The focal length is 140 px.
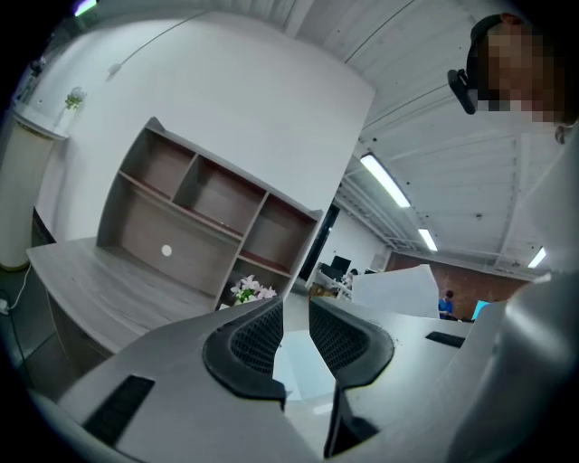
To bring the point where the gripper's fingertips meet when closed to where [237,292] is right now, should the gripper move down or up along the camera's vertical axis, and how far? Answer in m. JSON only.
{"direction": "down", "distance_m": 0.198}

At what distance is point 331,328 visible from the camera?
75 millimetres

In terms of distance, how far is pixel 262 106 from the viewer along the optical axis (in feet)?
1.908

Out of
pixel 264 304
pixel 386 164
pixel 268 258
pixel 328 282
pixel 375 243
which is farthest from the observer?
pixel 375 243

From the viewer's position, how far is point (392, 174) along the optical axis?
75.59 inches

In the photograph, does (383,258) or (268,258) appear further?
(383,258)

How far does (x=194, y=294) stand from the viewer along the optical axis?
1.657 feet

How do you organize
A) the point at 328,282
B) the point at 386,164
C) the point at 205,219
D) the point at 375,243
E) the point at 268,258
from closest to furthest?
the point at 205,219 → the point at 268,258 → the point at 386,164 → the point at 328,282 → the point at 375,243

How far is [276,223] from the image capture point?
0.667 metres

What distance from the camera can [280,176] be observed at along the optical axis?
65.6 centimetres

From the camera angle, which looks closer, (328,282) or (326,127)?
(326,127)

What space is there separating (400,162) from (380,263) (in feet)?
12.420

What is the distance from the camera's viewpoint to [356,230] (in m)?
3.957

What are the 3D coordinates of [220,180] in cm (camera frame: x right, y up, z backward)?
(-32.8, 23.3, -56.0)

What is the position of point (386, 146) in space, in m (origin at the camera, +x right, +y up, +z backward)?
(1.323, 1.190, -1.515)

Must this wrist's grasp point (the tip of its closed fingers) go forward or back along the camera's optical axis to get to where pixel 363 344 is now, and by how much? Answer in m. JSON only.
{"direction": "back", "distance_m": 0.061}

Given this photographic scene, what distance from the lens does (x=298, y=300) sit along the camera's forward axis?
9.561 feet

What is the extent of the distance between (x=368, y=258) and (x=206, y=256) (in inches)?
187.05

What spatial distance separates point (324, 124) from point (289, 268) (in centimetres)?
87.6

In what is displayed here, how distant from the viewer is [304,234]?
2.163ft

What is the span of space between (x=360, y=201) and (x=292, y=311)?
296.8 cm

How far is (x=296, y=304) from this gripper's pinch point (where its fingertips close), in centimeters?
299.5

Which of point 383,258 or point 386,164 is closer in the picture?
point 386,164

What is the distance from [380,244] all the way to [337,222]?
197.8 centimetres

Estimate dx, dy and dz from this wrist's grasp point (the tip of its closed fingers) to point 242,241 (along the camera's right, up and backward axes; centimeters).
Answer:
(-19.4, 1.4, -38.7)

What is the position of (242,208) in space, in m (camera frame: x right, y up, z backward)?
(-0.233, 0.107, -0.607)

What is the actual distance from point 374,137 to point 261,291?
2203 millimetres
